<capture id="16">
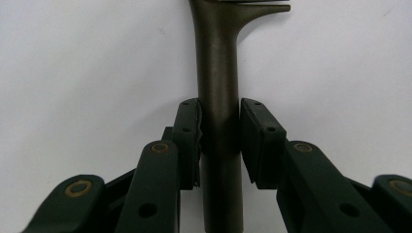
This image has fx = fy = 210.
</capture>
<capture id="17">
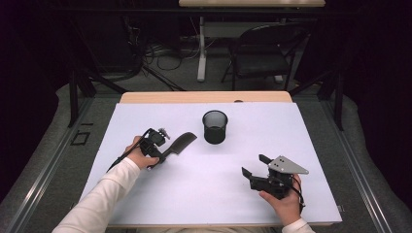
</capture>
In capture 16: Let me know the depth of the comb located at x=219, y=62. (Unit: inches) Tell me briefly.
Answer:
3.4 in.
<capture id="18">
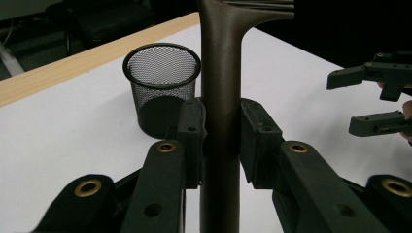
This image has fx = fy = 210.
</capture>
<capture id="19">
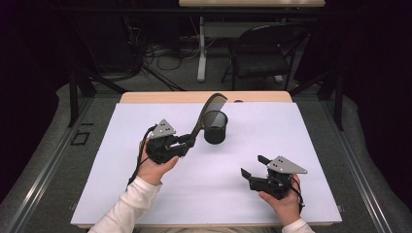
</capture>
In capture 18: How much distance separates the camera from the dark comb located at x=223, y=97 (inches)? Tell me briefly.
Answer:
It's 3.5 in away.
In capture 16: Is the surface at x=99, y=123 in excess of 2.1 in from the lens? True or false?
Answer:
true
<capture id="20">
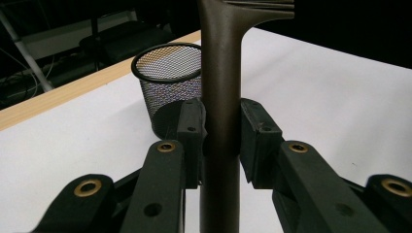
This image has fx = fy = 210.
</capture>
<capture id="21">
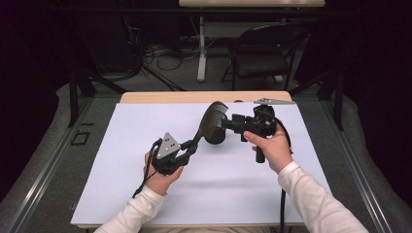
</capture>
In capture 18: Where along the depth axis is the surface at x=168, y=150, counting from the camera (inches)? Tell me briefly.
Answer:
About 2.8 in.
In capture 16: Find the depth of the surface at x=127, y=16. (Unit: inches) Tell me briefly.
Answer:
About 4.2 in from the camera.
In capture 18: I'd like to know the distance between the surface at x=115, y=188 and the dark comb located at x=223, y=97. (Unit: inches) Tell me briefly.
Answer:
About 2.1 in, straight-line.
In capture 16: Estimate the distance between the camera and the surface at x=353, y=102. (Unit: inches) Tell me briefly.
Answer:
Its depth is about 4.3 in.
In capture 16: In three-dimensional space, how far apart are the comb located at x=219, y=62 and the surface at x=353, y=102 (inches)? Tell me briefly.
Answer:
I'd say 3.0 in.
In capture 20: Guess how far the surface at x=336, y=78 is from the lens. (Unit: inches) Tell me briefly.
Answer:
I'd say 14.4 in.
